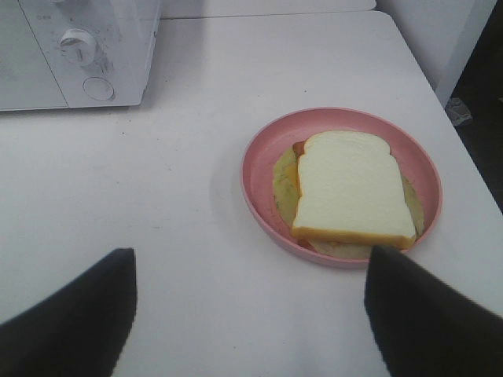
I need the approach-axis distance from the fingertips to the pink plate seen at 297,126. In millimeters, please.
Around 371 mm forward.
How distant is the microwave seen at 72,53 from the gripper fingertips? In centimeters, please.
40.1 cm, roughly.
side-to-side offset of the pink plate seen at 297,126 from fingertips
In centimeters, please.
Best guess: 6.5 cm right.
